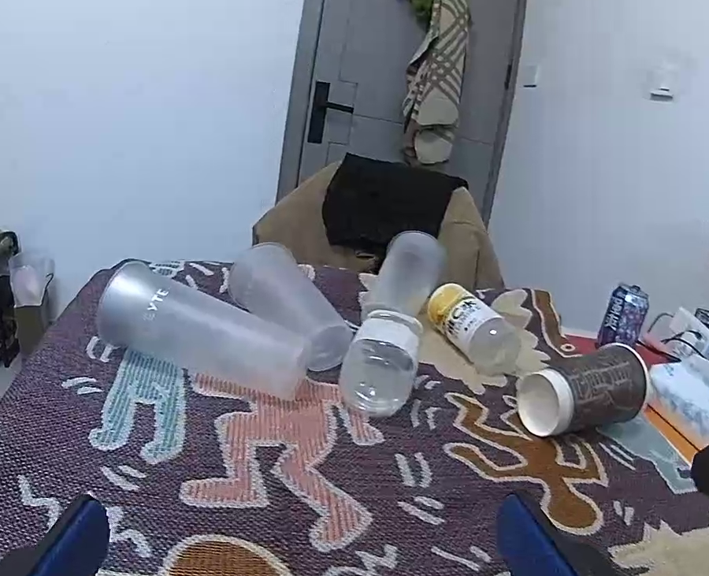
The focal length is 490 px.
Find the distance between point [479, 39] and the camera. (Unit: mm) Leave out the unit.
=> 1782
From this vantage point, how far off is point [313, 113]? (Unit: mm) Leave out the unit.
=> 1758
please estimate depth for point [581, 163]
(Unit: mm) Leave out the unit.
=> 1483
i need the depth for point [679, 374]
(Unit: mm) Leave out the unit.
=> 533
what is distance between point [168, 322] and point [479, 39]
(Unit: mm) Leave out the unit.
=> 1886
